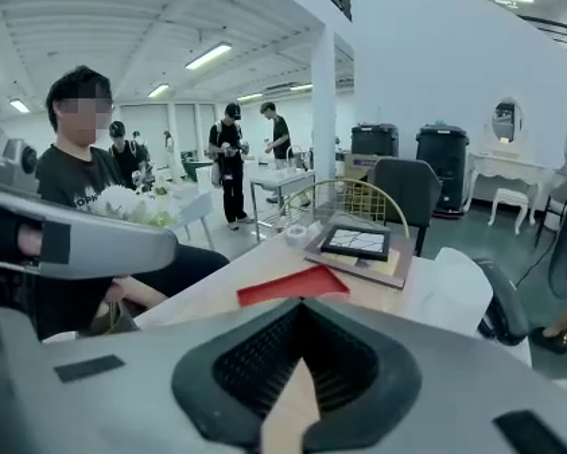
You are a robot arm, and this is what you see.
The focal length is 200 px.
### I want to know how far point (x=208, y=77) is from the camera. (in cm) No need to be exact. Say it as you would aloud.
Three hundred fifty centimetres

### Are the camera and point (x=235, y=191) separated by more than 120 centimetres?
Yes

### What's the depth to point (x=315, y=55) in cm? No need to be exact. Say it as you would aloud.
Two hundred one centimetres

